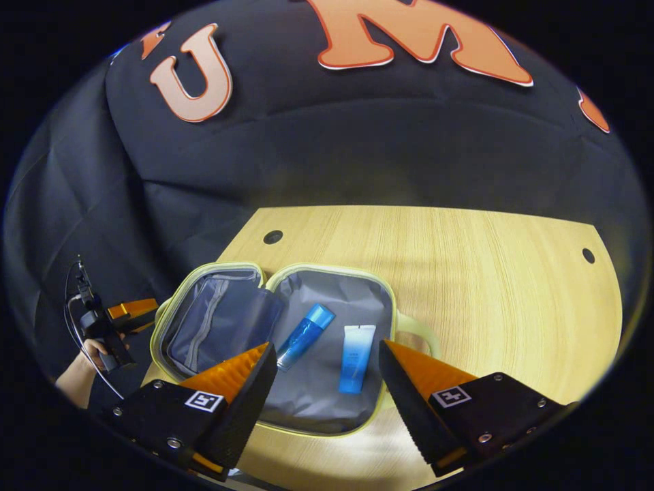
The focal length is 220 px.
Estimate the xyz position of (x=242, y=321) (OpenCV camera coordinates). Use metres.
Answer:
(-0.129, 0.132, 0.302)

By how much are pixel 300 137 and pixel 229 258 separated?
40.8cm

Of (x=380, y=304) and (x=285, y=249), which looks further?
(x=285, y=249)

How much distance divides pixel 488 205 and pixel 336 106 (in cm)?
42.4

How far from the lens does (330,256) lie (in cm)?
49.2

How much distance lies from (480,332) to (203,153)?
762mm

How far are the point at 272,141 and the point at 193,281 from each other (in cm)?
38.5

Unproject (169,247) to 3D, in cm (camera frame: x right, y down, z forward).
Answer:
(-62.6, 0.6, 71.2)

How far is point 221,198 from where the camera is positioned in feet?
2.10

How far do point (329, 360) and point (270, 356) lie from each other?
7.69 inches

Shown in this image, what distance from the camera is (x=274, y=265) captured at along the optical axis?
513mm

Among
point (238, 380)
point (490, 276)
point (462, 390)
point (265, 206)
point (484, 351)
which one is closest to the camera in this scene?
point (462, 390)

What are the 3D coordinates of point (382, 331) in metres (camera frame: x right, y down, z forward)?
(0.083, 0.142, 0.294)

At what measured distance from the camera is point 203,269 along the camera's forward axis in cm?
42.1

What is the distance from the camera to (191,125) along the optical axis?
0.39 meters

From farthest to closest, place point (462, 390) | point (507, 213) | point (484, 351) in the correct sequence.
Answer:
point (507, 213)
point (484, 351)
point (462, 390)

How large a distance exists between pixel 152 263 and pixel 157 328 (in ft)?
1.83

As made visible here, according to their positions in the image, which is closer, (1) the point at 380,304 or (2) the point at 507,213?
(1) the point at 380,304

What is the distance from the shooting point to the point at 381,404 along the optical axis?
0.566ft

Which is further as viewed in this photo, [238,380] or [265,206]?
[265,206]

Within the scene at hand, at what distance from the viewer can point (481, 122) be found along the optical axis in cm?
25.9

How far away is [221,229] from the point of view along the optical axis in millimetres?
743

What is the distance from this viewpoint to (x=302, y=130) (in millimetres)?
389
